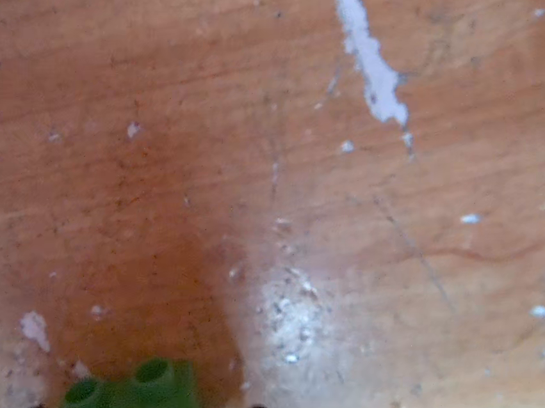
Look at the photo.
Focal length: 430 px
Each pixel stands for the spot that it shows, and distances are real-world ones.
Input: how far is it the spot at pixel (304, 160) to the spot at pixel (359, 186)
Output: 1.3 centimetres
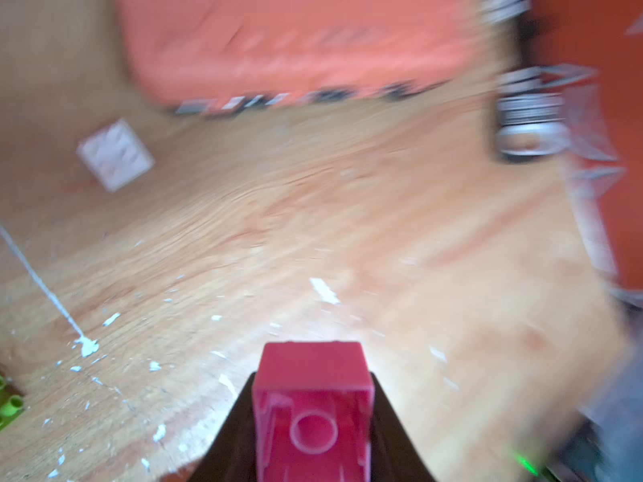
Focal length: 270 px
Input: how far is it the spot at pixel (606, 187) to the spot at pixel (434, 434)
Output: 41.3 centimetres
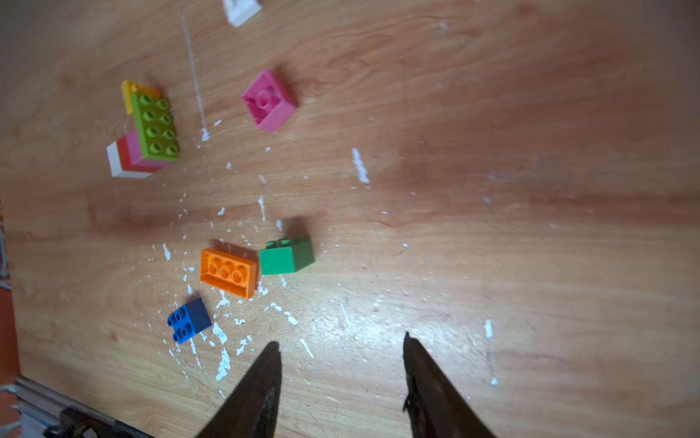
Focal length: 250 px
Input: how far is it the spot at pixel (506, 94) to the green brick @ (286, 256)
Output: 18.2 centimetres
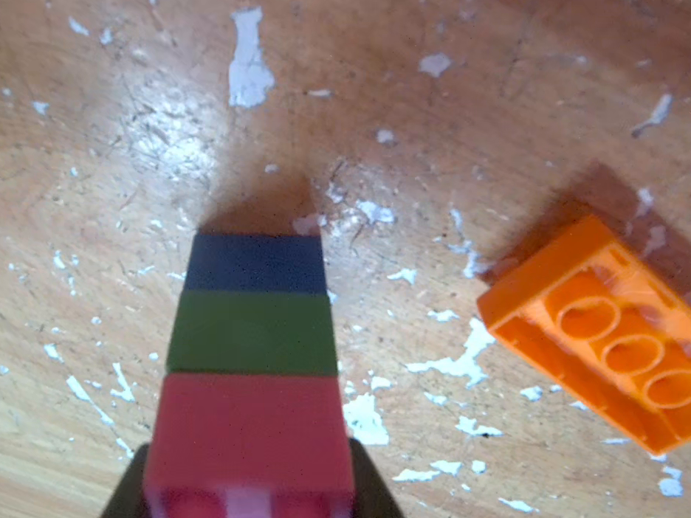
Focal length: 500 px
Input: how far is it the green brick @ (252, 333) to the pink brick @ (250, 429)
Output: 1.9 centimetres
